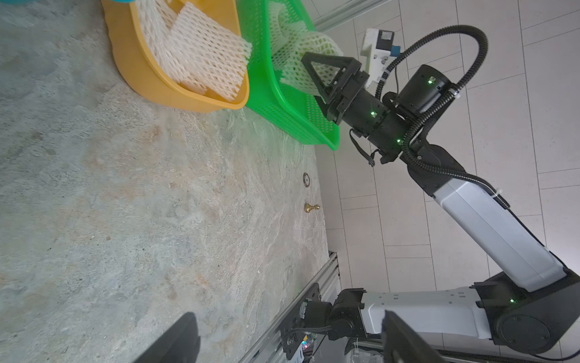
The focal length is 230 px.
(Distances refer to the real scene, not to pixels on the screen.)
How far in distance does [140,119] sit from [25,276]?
0.525 ft

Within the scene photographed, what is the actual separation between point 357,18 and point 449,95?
1.675 feet

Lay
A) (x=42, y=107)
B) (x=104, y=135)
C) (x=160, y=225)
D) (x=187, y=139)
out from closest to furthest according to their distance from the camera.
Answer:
(x=42, y=107) < (x=104, y=135) < (x=160, y=225) < (x=187, y=139)

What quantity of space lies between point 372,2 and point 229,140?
626 mm

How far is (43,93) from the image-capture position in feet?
0.615

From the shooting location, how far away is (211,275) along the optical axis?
0.310m

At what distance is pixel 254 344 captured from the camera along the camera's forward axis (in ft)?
1.201

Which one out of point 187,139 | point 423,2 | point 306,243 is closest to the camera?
point 187,139

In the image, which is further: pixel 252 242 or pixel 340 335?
pixel 340 335

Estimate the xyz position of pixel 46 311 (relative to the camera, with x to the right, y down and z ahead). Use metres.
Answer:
(-0.186, 0.093, 0.169)

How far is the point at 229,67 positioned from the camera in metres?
0.308

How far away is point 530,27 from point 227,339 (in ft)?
2.905

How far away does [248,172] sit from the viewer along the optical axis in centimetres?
41.3

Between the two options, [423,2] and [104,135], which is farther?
[423,2]

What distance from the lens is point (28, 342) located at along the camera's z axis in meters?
0.159

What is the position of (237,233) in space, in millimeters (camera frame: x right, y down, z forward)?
(-85, 80, 367)

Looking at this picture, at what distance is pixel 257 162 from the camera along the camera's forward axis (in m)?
0.444

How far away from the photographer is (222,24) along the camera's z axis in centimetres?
33.3

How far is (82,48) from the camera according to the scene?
0.709ft

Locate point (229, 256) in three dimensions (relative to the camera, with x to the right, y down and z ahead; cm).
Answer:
(-9.3, 10.8, 34.5)

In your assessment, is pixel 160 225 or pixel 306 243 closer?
pixel 160 225

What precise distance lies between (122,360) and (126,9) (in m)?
0.296

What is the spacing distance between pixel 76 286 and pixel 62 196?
7.1cm
